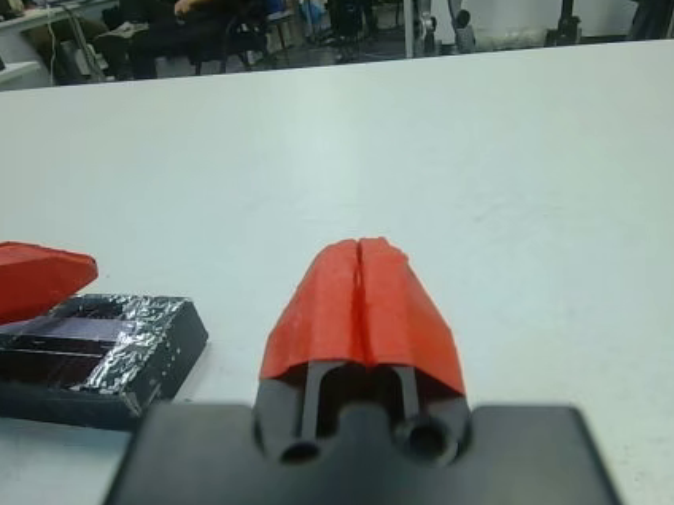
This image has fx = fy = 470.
> closest to cam between the point at <194, 56> and the low flat block at pixel <69, 354>?
the low flat block at pixel <69, 354>
> closest to cam between the point at <615, 91> and the point at <584, 396>?
the point at <584, 396>
> closest to cam between the point at <65, 219> and the point at <600, 364>?
the point at <600, 364>
> closest to cam between the point at <317, 29> and the point at <369, 83>?
the point at <369, 83>
> how far the point at <194, 56> from the low flat block at pixel <69, 354>
A rough figure will do.
281 cm
> how far between the point at <317, 29> and the point at <600, 364>
A rough figure will do.
365 cm
